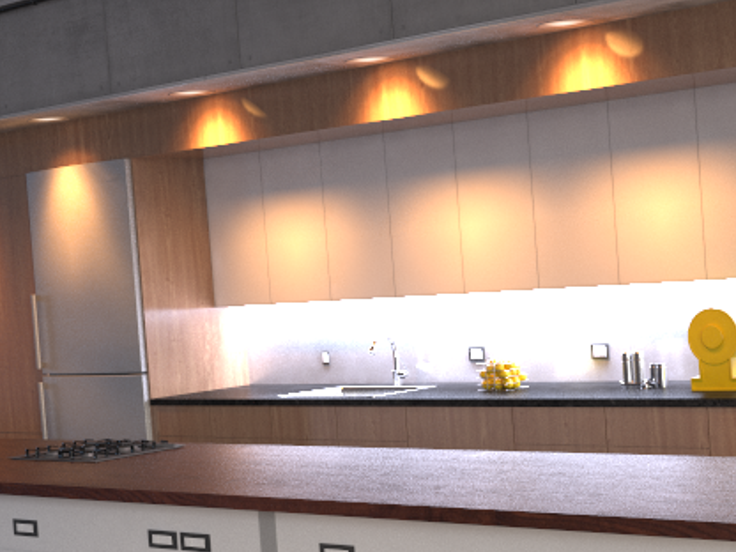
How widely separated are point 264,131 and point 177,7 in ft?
2.61

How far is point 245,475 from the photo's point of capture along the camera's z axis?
19.5 ft

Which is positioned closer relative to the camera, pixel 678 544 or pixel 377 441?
pixel 678 544

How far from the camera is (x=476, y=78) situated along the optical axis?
7432mm

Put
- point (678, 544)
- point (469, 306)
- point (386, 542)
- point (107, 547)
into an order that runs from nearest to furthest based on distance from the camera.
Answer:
point (678, 544)
point (386, 542)
point (107, 547)
point (469, 306)

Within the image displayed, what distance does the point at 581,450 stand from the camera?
7.13 metres

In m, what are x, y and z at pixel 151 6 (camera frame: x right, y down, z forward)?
(-1.11, -1.39, 8.21)

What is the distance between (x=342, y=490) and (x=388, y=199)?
3.46 meters

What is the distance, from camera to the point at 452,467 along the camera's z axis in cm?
568

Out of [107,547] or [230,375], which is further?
[230,375]

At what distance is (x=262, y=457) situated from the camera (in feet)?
21.3

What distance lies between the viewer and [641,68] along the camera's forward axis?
6.82 metres

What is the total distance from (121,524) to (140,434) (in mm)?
3159

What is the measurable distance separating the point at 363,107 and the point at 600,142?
121 centimetres

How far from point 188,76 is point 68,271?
76.8 inches

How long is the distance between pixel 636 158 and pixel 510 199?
0.78m

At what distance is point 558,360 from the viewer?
8.15 meters

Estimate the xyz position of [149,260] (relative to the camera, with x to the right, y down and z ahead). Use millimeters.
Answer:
(-1265, -84, 9202)

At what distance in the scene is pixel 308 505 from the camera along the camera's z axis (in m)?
5.18

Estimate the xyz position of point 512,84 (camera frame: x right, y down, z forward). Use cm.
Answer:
(67, -89, 729)

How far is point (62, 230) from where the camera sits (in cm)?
950

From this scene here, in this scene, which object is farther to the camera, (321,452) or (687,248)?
(687,248)

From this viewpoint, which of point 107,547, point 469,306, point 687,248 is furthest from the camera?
point 469,306
